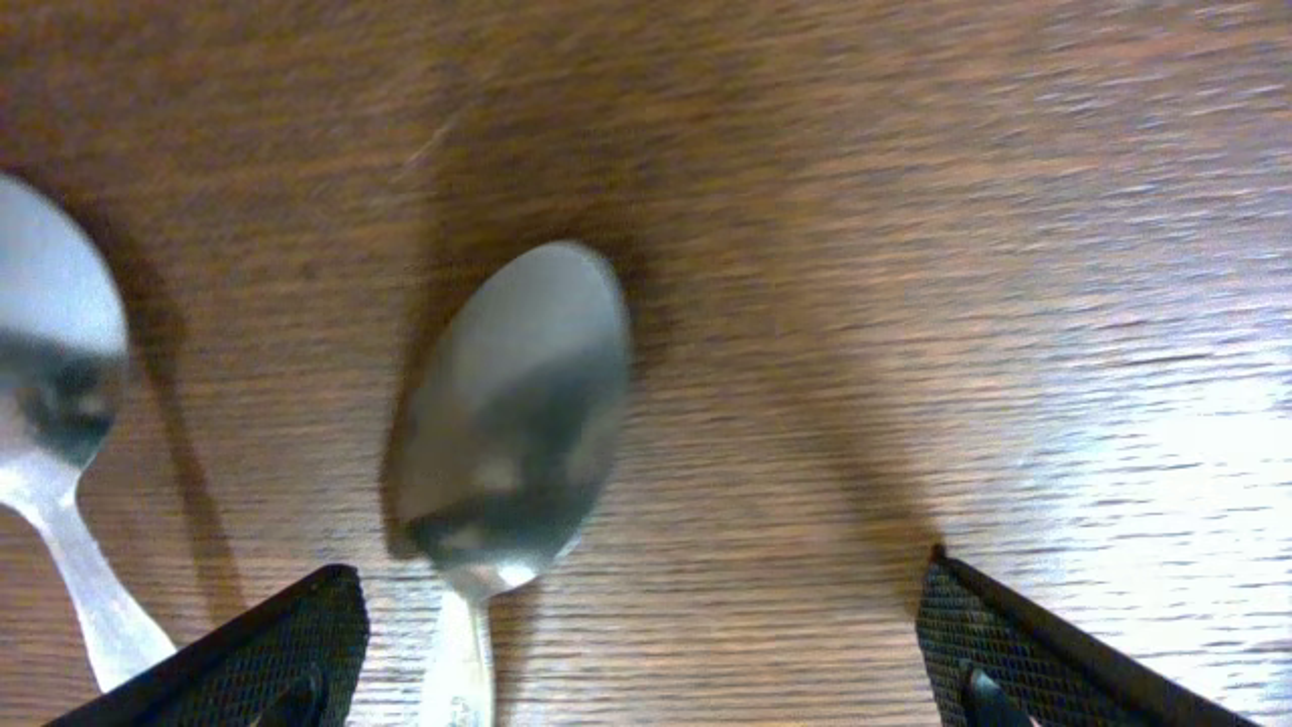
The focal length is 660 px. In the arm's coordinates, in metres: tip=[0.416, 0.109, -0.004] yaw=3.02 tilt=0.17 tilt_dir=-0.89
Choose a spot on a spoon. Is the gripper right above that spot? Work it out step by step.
Spoon: pixel (65, 336)
Where the gripper would land: (645, 573)
Error right in the image ≈ -0.082 m
Error up in the image ≈ 0.036 m
Image right, in the arm's axes = (cos(yaw), sin(yaw)) = (cos(3.02), sin(3.02)) = (-0.993, 0.121)
Image up, in the arm's axes = (-sin(yaw), cos(yaw)) = (-0.121, -0.993)
Move = error right × image right + error up × image up = -0.082 × (-0.993, 0.121) + 0.036 × (-0.121, -0.993) = (0.077, -0.046) m
Goal = tip + move = (0.416, 0.109) + (0.077, -0.046) = (0.493, 0.063) m
Length of the move = √(0.077² + (-0.046)²) = 0.090 m
Lined up (within 0.02 m)? 0.090 ≥ 0.02, so no
